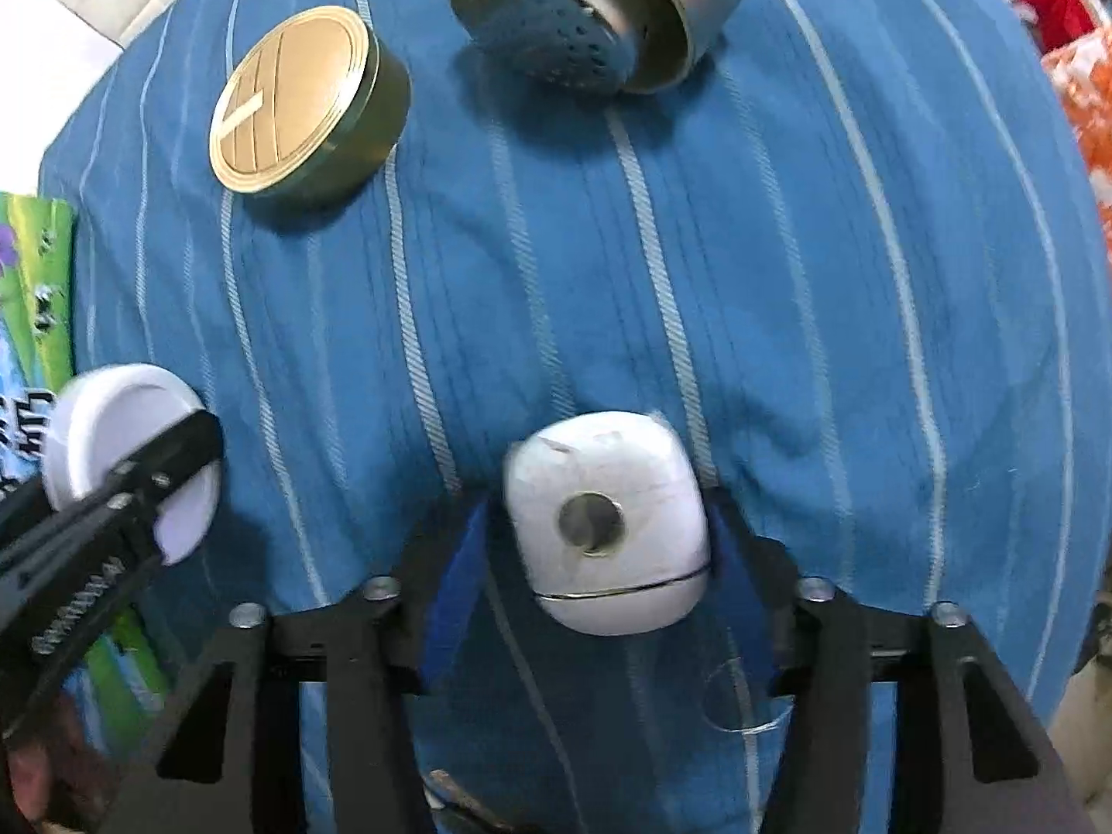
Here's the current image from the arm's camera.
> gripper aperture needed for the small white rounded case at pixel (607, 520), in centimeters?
I'd put it at 4.1 centimeters.
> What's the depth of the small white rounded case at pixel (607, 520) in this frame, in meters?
Roughly 0.098 meters.
